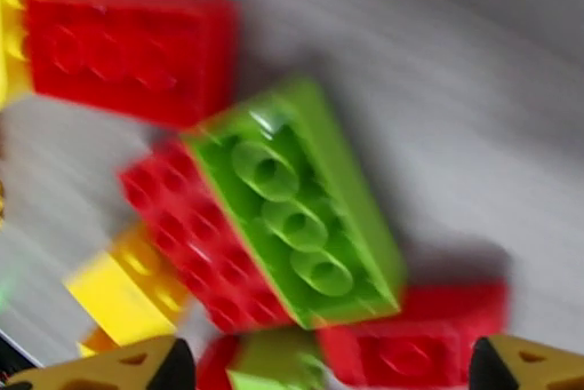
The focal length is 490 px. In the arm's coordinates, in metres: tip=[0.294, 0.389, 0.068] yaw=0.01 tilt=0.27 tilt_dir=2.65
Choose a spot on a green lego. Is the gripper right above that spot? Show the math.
Green lego: pixel (274, 157)
Where the gripper would land: (380, 266)
Gap right in the picture ≈ -0.028 m
Gap up in the picture ≈ 0.028 m
Picture right, in the arm's axes = (cos(yaw), sin(yaw)) = (cos(0.01), sin(0.01)) = (1.000, 0.010)
Picture up, in the arm's axes = (-sin(yaw), cos(yaw)) = (-0.010, 1.000)
Move = gap right · picture right + gap up · picture up = -0.028 · (1.000, 0.010) + 0.028 · (-0.010, 1.000) = (-0.028, 0.028) m
Goal = tip + move = (0.294, 0.389) + (-0.028, 0.028) = (0.266, 0.417) m
Length of the move = √((-0.028)² + 0.028²) = 0.040 m
Lined up (within 0.02 m)? 0.040 ≥ 0.02, so no
